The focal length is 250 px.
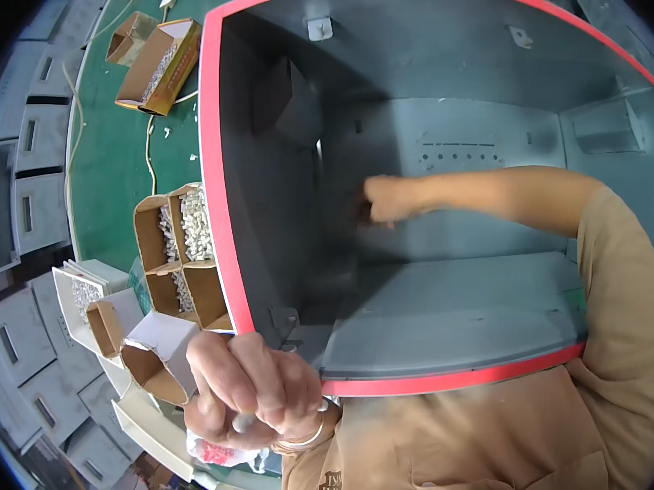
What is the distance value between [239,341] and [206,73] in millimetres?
166

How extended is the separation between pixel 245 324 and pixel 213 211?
0.08 meters

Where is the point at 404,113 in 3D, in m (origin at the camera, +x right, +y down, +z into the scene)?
(0.131, -0.229, 0.379)

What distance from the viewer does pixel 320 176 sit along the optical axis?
1.424 feet

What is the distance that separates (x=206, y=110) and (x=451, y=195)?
0.714ft

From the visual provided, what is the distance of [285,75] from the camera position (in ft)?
0.64

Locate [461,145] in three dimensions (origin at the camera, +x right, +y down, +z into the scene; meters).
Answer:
(0.232, -0.177, 0.371)

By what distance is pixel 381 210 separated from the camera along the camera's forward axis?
278mm

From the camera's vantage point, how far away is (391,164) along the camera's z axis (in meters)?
0.41

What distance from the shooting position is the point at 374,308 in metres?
0.27

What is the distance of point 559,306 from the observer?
0.18 meters

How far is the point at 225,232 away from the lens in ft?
0.48

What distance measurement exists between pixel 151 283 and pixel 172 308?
7.9cm

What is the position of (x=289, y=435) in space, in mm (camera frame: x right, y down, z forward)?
(-27, 127, 133)

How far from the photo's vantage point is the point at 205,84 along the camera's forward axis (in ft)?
0.42

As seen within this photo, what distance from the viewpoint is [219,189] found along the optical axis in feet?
0.46

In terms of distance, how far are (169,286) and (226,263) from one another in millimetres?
420
